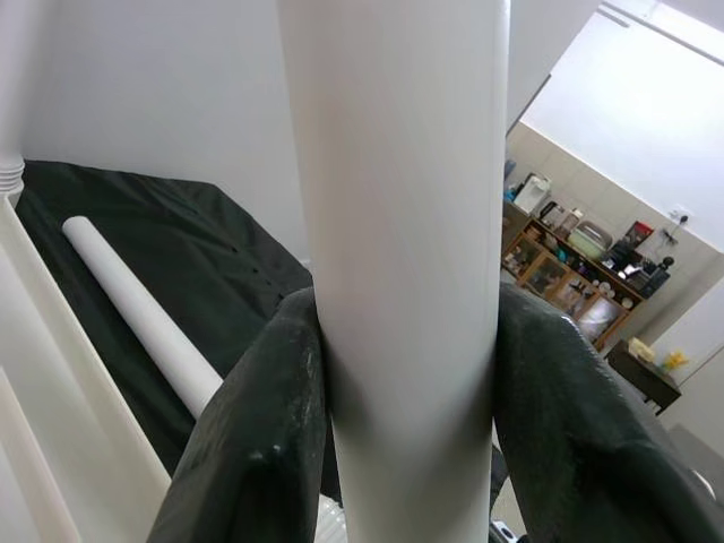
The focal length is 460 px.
From where the camera is, is the spot at pixel (78, 286) the more distant one compared to the spot at pixel (410, 120)? True or false?
true

Which has more distance from the camera: the spot at pixel (491, 411) or the spot at pixel (129, 434)?
the spot at pixel (129, 434)

What's the distance to the spot at pixel (476, 325) from the camera position?
7.2 centimetres

Depth of the spot at pixel (484, 488) from the viewer?
8.9 centimetres

what is distance between the spot at pixel (129, 434) and the spot at pixel (491, 411)
27.0 centimetres

What is the distance between the camera and the spot at pixel (449, 499)?
8.2 centimetres

